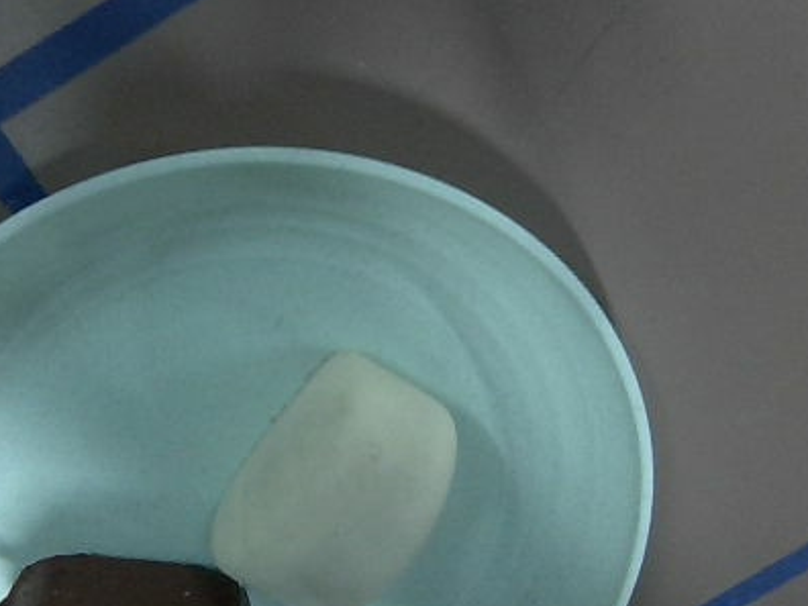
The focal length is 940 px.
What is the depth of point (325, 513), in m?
0.231
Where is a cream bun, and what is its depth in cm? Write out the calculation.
Location: (337, 486)
Endpoints: (274, 596), (411, 382)
Size in pixels = √((411 − 274)² + (596 − 382)²) = 254 px
True size ≈ 6.3 cm
Distance from the camera = focal length × true size ÷ size in pixels = 940 × 6.3 ÷ 254 = 23.3 cm
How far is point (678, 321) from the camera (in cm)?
25.3
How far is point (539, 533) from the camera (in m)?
0.260
